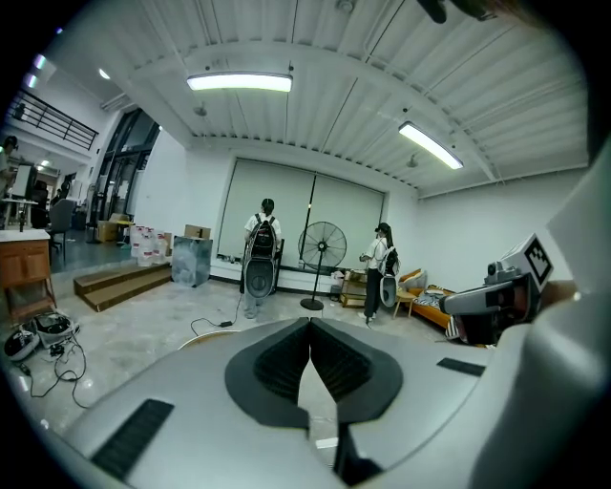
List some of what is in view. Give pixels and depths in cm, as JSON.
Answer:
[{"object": "fan", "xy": [324, 245], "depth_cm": 245.9}]

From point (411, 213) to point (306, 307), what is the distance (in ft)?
11.379

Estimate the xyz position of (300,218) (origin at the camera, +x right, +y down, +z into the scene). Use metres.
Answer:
(-0.170, -0.597, 3.108)

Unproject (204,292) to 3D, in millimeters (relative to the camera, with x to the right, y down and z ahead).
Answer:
(-1711, 781, 2051)

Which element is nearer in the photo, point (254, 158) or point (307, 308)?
point (307, 308)

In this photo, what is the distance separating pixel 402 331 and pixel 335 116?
347.4 cm

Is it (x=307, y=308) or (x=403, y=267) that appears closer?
(x=307, y=308)

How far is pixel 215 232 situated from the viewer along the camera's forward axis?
8.766 ft

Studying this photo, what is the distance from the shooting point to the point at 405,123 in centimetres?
119.2

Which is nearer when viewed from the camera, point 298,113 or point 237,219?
point 298,113

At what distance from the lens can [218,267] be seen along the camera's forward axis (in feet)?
8.821

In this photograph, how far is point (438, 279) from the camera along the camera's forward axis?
2.552 metres

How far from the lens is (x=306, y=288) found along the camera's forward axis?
300.0 cm

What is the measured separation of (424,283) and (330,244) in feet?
7.725

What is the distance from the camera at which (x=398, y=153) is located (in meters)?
2.178

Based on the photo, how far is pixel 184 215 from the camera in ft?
8.252

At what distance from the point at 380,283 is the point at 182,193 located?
14.001 feet

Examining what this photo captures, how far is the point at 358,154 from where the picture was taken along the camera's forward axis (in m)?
2.595
